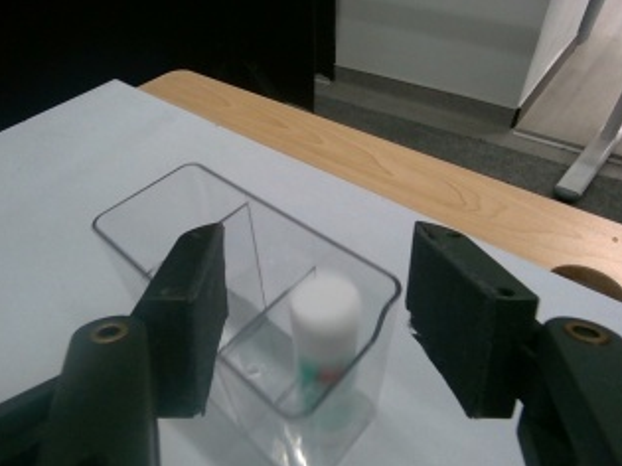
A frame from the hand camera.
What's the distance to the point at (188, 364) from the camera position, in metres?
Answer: Close to 0.073 m.
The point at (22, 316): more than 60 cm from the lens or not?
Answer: no
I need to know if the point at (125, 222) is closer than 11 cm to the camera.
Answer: no
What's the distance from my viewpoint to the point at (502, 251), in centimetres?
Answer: About 29.9 cm.
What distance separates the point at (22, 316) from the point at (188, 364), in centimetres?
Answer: I'd say 26.4 cm.
